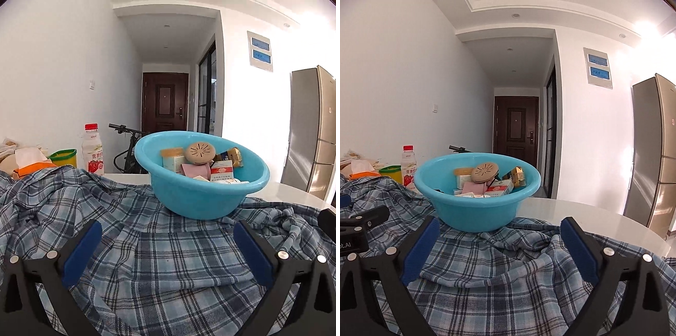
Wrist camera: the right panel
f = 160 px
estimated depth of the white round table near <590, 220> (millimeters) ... 410
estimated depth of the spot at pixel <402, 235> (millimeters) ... 270
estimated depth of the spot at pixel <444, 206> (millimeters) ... 287
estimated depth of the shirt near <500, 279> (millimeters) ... 172
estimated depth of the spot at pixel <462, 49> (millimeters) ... 1697
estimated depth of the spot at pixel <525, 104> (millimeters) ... 4092
